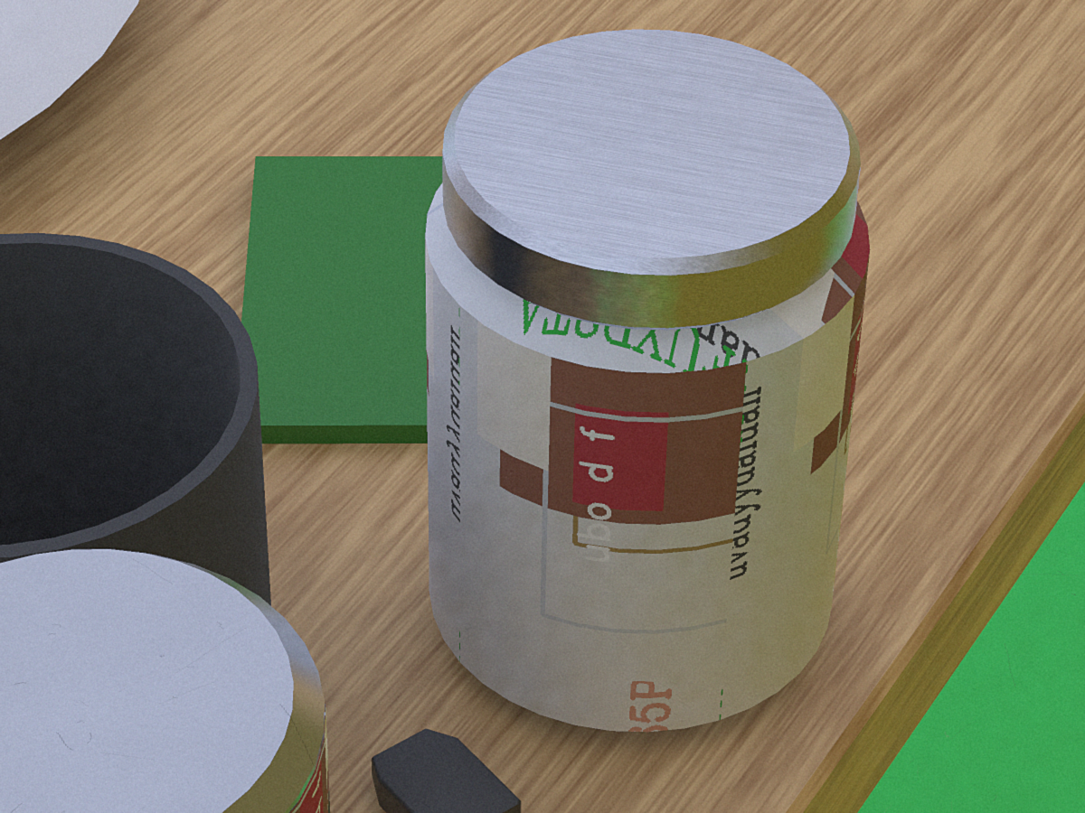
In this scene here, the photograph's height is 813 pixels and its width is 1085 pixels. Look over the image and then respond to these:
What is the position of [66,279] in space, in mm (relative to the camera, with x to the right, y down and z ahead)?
(-87, -23, 554)

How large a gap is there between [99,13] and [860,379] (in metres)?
0.205

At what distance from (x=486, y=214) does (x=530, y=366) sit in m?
0.027

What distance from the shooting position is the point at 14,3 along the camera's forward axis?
731 millimetres

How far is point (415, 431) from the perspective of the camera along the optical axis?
62.4cm

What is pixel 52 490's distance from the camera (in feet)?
1.929

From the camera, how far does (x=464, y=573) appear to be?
553 mm

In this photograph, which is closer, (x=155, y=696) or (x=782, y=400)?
(x=155, y=696)

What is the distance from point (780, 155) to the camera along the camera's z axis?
0.514m

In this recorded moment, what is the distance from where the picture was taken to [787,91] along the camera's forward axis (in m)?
0.529

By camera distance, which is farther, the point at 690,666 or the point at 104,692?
the point at 690,666

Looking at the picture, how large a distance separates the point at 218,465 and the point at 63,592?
0.091 meters

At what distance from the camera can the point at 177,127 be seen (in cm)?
71.1

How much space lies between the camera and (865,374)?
0.646 m

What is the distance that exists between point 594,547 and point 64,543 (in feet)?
0.310

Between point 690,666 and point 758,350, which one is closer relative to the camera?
point 758,350

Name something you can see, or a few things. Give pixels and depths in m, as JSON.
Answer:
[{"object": "jar", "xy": [641, 376], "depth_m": 0.502}]

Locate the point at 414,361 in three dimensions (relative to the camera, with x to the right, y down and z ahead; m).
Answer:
(-0.027, -0.009, 0.639)
